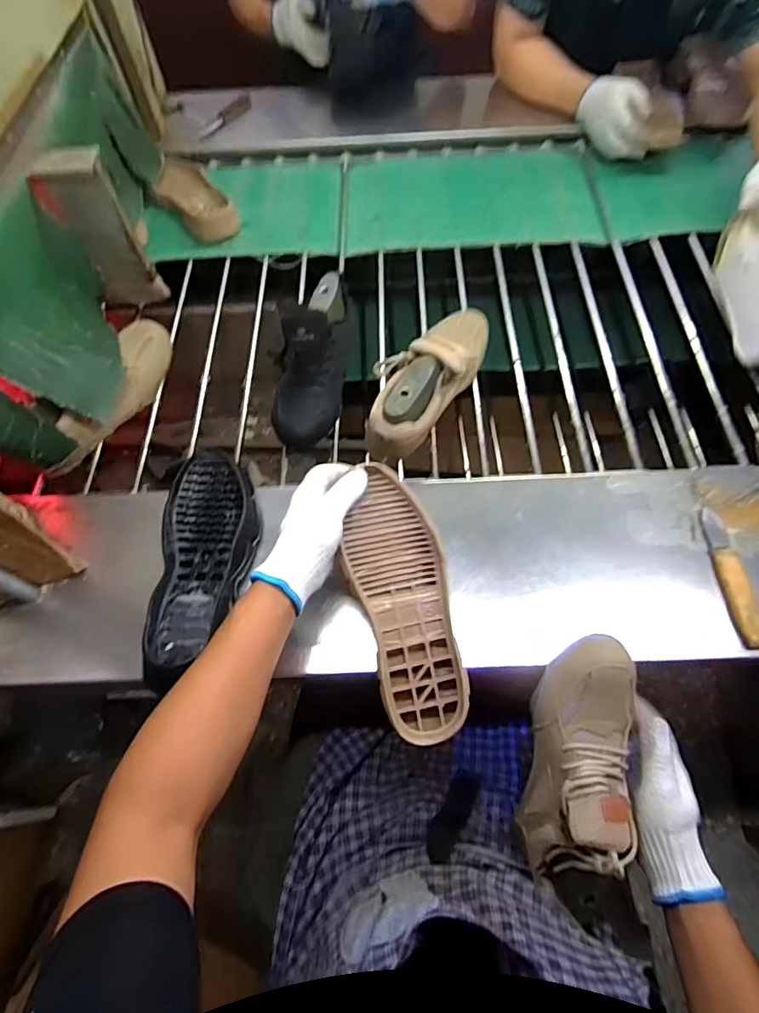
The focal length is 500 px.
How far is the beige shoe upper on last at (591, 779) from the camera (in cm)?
48.3
